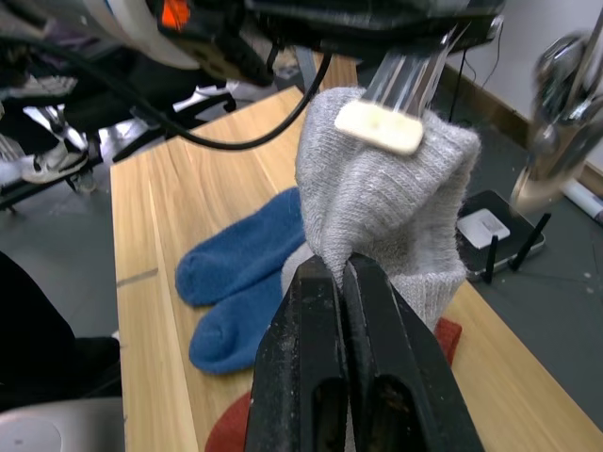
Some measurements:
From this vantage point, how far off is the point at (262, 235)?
About 36.6 cm.
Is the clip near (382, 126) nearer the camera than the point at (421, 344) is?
No.
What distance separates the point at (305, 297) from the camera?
About 7.2 cm.
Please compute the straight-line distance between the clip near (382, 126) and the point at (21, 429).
About 35.3 cm.
